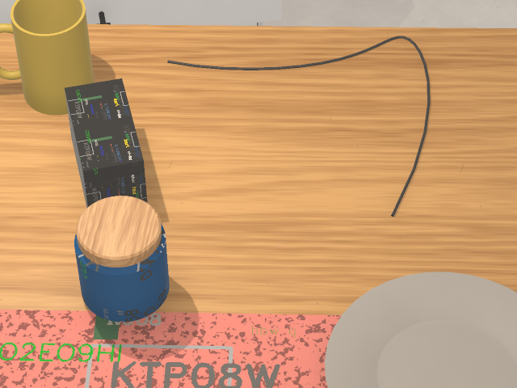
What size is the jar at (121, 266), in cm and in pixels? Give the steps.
Physical size ~ 11.9 cm
Edge pixels: (116, 196), (126, 320)
Size in the image = sqrt((126 - 116)**2 + (320 - 196)**2) = 124 px
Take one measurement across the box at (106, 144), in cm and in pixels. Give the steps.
Physical size ~ 6.5 cm
Edge pixels: (74, 152), (137, 138)
Size in the image = sqrt((137 - 74)**2 + (152 - 138)**2) = 65 px
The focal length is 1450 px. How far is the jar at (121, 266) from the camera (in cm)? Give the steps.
Distance from the camera = focal length * physical size / size in the image = 1450 * 11.9 / 124 = 139.2 cm
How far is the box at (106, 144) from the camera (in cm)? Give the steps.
Distance from the camera = focal length * physical size / size in the image = 1450 * 6.5 / 65 = 145.0 cm
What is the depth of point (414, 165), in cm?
152.1
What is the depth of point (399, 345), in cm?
136.1
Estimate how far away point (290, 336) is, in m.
1.373
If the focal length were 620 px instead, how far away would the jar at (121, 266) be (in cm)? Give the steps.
Distance from the camera = focal length * physical size / size in the image = 620 * 11.9 / 124 = 59.5 cm
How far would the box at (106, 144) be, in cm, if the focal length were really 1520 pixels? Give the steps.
Distance from the camera = focal length * physical size / size in the image = 1520 * 6.5 / 65 = 152.0 cm
